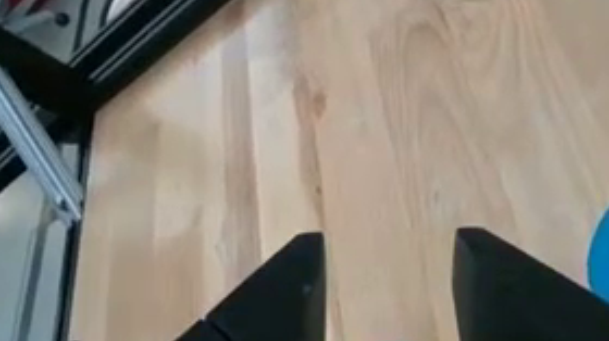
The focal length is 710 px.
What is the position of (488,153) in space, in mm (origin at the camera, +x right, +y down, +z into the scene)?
(81, -8, 310)

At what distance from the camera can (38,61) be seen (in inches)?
22.86

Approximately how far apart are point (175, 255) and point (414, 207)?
0.179 m

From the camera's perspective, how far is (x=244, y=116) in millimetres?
455

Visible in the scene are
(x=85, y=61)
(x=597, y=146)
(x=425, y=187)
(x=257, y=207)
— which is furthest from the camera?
(x=85, y=61)

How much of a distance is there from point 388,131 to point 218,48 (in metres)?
0.202

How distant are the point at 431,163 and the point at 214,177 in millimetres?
167

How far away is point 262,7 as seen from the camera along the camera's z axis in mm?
498

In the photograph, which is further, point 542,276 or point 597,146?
point 597,146

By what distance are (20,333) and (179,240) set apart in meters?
2.209

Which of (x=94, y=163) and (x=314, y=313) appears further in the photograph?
(x=94, y=163)

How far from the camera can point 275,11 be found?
0.484 m

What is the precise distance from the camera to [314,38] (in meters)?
0.440

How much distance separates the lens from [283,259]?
0.093 meters

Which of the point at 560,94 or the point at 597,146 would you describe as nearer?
the point at 597,146

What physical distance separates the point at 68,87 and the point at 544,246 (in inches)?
17.66

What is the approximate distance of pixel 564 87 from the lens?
0.297 metres

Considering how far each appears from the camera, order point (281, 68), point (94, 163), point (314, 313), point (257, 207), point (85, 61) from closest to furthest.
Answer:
point (314, 313) → point (257, 207) → point (281, 68) → point (94, 163) → point (85, 61)

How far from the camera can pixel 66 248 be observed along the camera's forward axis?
21.73 inches

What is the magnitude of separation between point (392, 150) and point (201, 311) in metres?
0.146

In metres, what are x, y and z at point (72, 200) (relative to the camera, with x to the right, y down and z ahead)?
(-0.181, 0.023, 0.559)

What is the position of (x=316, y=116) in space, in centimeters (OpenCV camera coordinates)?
(0.7, -3.1, 40.5)

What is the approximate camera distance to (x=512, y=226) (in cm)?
28.7
